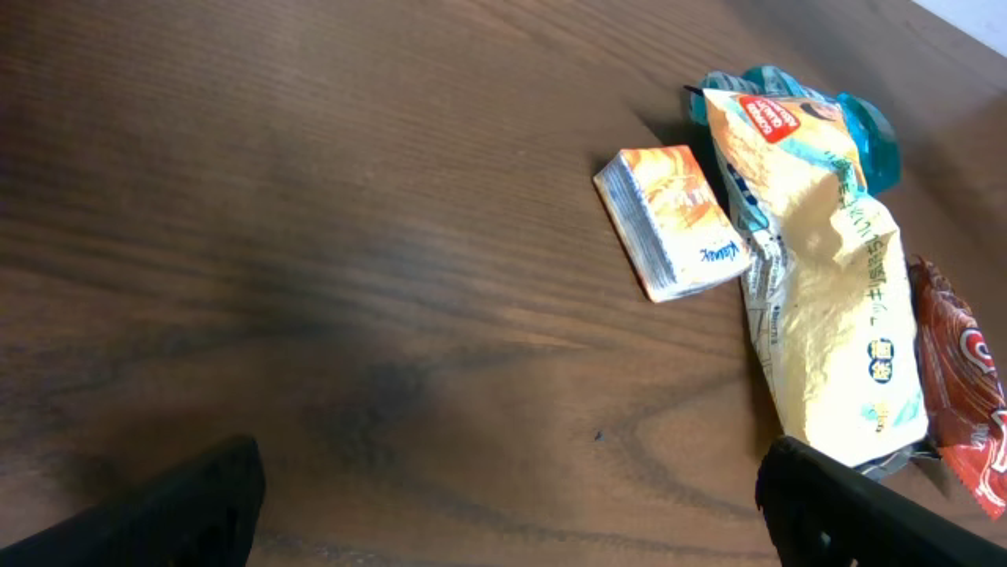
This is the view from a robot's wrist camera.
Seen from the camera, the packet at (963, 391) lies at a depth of 0.29 m.
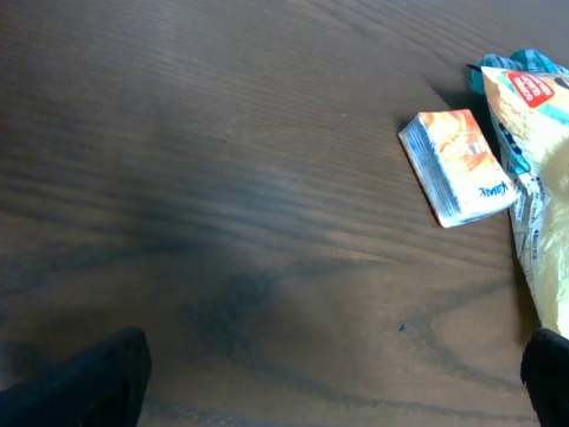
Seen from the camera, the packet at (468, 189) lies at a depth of 0.23 m.
